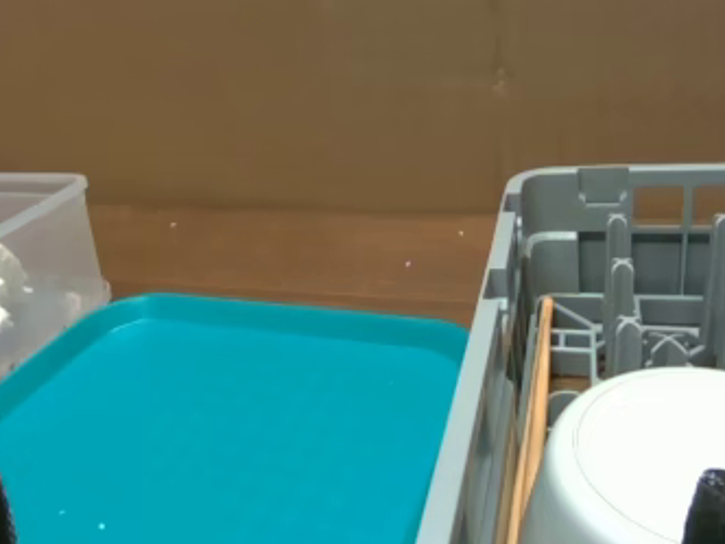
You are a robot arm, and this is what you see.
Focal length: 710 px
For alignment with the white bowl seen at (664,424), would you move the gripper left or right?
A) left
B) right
B
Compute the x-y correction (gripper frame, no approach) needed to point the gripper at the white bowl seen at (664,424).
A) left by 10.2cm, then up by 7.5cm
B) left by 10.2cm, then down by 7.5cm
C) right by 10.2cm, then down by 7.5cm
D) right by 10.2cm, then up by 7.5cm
C
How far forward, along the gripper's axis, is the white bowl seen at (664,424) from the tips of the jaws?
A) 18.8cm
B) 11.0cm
B
